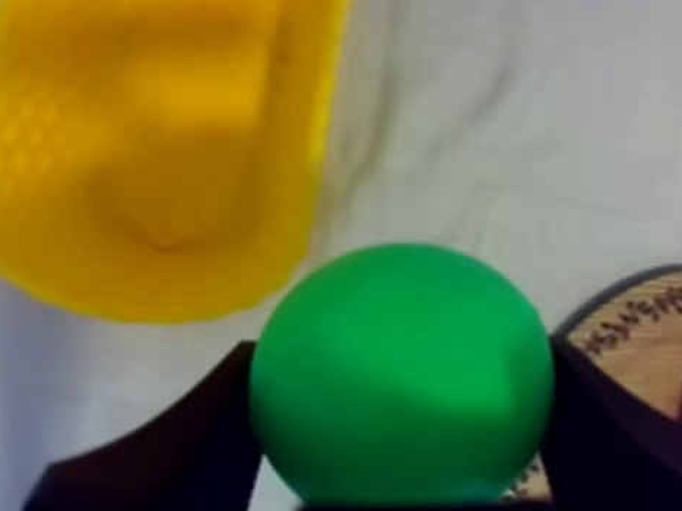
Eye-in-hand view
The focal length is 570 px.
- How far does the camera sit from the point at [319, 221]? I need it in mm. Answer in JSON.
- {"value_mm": 369}
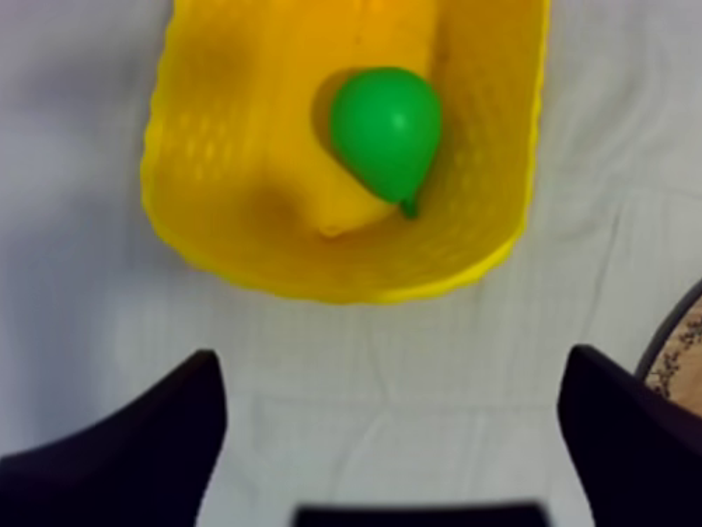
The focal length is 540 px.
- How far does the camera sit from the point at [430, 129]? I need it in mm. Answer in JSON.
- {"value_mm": 302}
